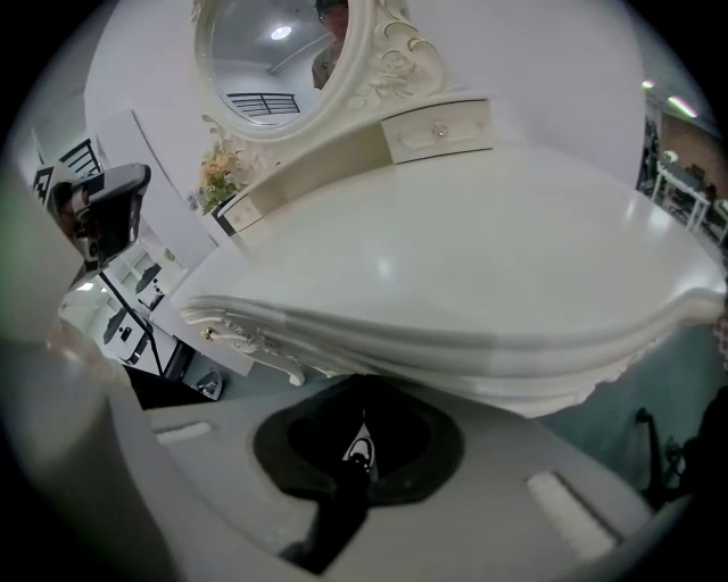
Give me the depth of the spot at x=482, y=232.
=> 3.8 inches
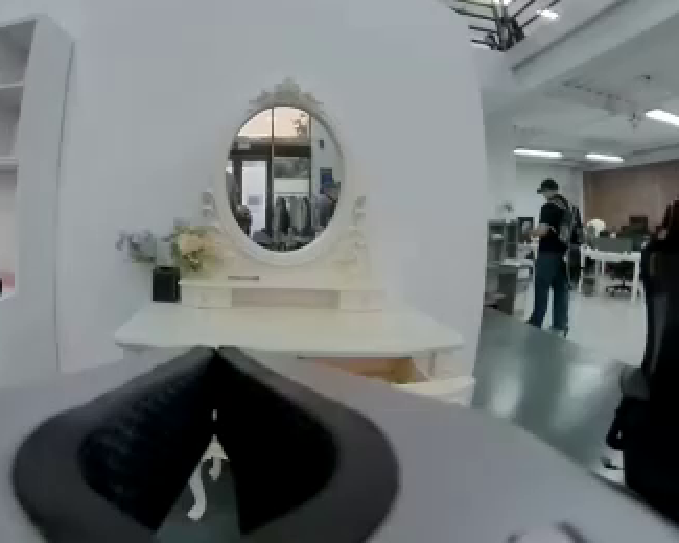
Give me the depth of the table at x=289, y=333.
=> 38.6 inches
